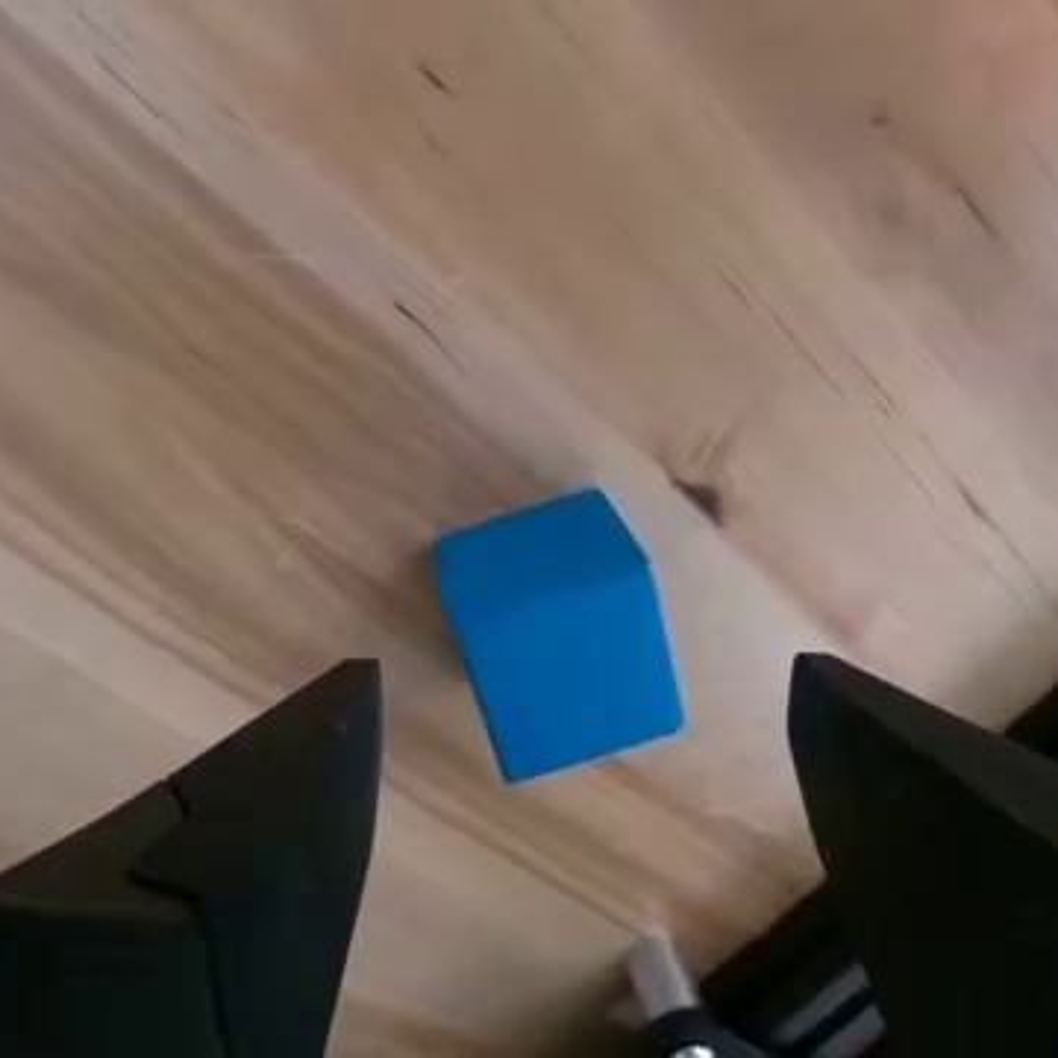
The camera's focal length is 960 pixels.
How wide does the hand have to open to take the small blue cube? 1.1 inches
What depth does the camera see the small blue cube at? 5.5 inches
